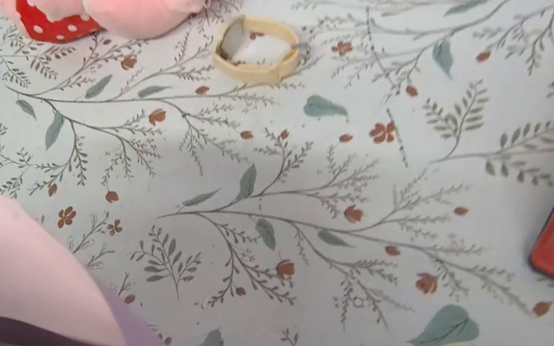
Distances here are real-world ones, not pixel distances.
**Question:** What is the Euclidean distance between the spot at pixel x=479, y=329 and the spot at pixel x=113, y=251?
**Answer:** 22.6cm

**Question:** The spot at pixel x=539, y=341 or the spot at pixel x=433, y=151: which one is farther away from the camera?
**Answer:** the spot at pixel x=433, y=151

**Question:** what's the real distance the spot at pixel x=539, y=341 to the spot at pixel x=433, y=151
**Answer:** 11.7cm

**Question:** I need to know which of the spot at pixel x=479, y=329 and the spot at pixel x=113, y=251 is farther from the camera.
**Answer:** the spot at pixel x=113, y=251

**Question:** Quick one: depth of the spot at pixel x=124, y=119?
**Answer:** 35.6cm

**Question:** More than 42cm between the camera and the spot at pixel x=379, y=280? (Y/N)
**Answer:** N

**Question:** Estimate the true distance between the spot at pixel x=379, y=280 and the spot at pixel x=370, y=34.
**Answer:** 18.6cm

